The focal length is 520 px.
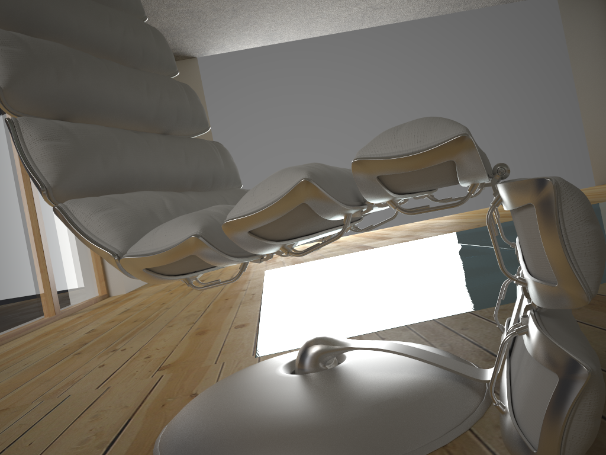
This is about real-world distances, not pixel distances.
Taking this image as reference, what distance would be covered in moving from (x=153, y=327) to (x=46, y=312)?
1.31 m

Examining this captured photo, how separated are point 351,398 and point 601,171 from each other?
6957mm

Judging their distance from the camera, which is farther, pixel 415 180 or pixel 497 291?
pixel 497 291

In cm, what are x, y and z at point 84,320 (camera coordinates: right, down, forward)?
(-117, 58, 281)

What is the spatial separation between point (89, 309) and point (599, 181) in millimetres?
6090

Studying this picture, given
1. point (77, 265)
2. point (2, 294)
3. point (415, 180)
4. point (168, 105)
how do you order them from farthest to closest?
point (77, 265) → point (2, 294) → point (168, 105) → point (415, 180)

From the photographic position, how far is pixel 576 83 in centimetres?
659

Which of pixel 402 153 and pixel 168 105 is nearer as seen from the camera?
pixel 402 153

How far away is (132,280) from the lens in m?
4.36

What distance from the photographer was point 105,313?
9.61 ft

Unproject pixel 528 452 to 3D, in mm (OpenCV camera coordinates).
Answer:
(221, 236, 515)

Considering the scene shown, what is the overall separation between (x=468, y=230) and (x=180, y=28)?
11.6ft

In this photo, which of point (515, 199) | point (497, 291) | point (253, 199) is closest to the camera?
point (515, 199)

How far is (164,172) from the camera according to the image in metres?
0.92

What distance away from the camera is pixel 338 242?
543cm

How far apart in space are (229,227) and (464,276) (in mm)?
1402

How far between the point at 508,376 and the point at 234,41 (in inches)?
230

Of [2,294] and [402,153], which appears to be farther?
[2,294]

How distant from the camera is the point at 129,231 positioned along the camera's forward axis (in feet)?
2.25

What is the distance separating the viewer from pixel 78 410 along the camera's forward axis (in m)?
1.11

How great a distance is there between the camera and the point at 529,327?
58 centimetres

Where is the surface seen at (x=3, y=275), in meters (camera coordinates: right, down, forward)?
(-1.51, 0.32, 2.63)

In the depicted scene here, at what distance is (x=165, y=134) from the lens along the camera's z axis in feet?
3.68
